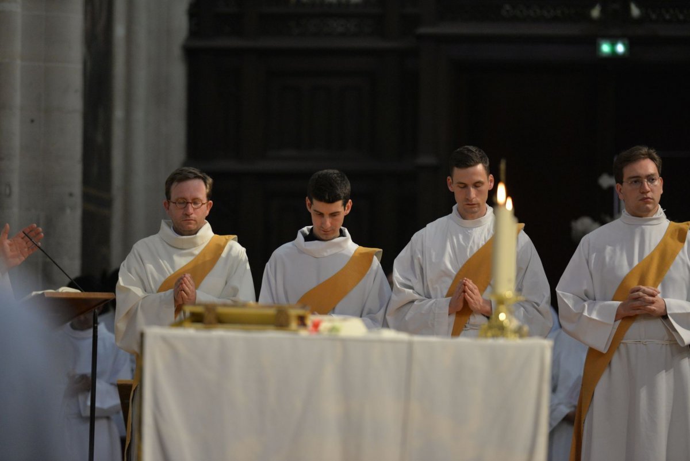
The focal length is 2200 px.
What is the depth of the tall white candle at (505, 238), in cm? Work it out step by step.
Opposite edges: (503, 183), (498, 294)
Actual size ≈ 36.3 cm
Size in pixels = √((503 - 498)² + (294 - 183)²) = 111 px
Distance = focal length × actual size / size in pixels = 2200 × 36.3 / 111 = 719.5 cm
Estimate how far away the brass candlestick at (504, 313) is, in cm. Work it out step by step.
Opposite edges: (479, 332), (528, 332)
Actual size ≈ 16.9 cm
Size in pixels = 528 - 479 = 49 px
Distance = focal length × actual size / size in pixels = 2200 × 16.9 / 49 = 758.8 cm
